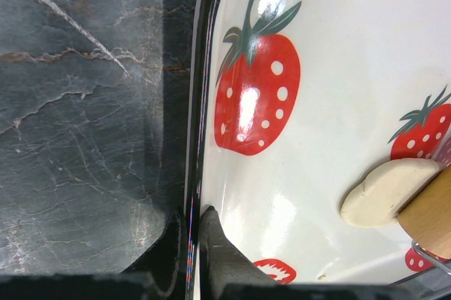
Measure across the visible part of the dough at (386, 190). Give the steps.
Real span ≈ 5.5 cm
Endpoints: (356, 225), (416, 158)
Span in pixels = √((416 - 356)² + (225 - 158)²) = 90 px
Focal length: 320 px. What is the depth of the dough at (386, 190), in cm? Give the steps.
Depth = focal length · real span / span in pixels = 320 · 5.5 / 90 = 19.6 cm
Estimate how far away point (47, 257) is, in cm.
13.8
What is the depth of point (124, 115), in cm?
11.5
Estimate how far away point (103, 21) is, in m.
0.10
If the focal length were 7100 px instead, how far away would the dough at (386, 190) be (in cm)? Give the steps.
Depth = focal length · real span / span in pixels = 7100 · 5.5 / 90 = 433.9 cm
